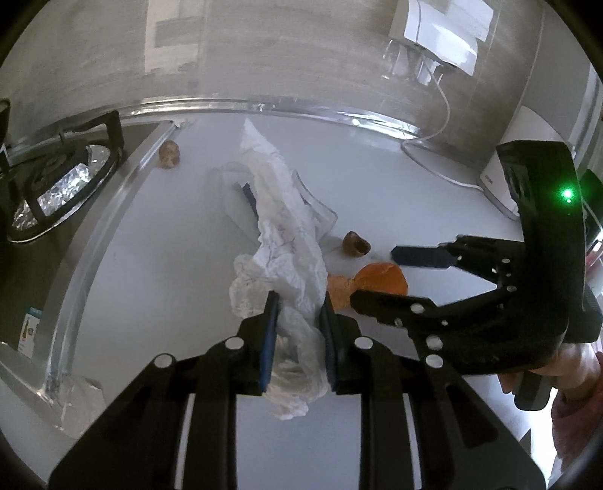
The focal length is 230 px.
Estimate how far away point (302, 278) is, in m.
0.116
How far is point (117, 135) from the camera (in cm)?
21.7
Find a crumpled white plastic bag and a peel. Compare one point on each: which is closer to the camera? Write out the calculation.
Crumpled white plastic bag: pixel (286, 234), depth: about 12.2 cm
Peel: pixel (381, 281), depth: about 14.9 cm
Compare the depths: 12.2 < 14.9
Closer: crumpled white plastic bag
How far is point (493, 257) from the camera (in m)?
0.121
